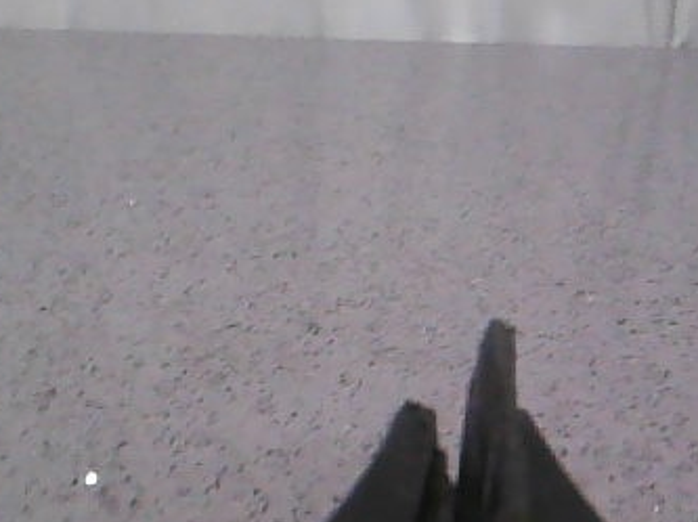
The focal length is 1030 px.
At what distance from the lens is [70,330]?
0.369 metres

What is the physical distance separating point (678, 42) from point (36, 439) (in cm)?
59.7

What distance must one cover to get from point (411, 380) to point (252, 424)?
0.053m

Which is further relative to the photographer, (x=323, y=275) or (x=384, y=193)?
(x=384, y=193)

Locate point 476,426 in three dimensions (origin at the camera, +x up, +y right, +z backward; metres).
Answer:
(-0.019, 0.015, -0.120)

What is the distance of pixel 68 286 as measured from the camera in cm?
39.8

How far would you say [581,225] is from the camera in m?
0.446

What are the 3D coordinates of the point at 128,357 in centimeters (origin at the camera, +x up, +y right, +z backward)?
(-3.2, -7.1, -35.0)

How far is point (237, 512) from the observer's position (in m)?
0.277

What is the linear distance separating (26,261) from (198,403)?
0.427 feet

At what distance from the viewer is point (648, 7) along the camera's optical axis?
74.7 centimetres

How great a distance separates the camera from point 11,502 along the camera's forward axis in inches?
11.23

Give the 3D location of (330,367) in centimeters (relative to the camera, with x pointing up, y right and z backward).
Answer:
(-3.5, -0.6, -34.1)

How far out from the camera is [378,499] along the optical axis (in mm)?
97

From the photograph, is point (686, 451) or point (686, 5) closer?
point (686, 451)

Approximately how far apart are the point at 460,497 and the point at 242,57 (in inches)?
24.25

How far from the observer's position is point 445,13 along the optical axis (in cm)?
75.4

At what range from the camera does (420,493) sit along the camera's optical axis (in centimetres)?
9.9

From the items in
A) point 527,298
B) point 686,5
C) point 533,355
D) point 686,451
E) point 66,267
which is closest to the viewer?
point 686,451

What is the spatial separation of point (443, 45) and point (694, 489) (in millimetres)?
516

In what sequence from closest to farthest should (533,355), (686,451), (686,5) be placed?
(686,451) → (533,355) → (686,5)

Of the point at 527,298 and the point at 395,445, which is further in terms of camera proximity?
the point at 527,298

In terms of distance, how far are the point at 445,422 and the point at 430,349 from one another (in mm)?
43
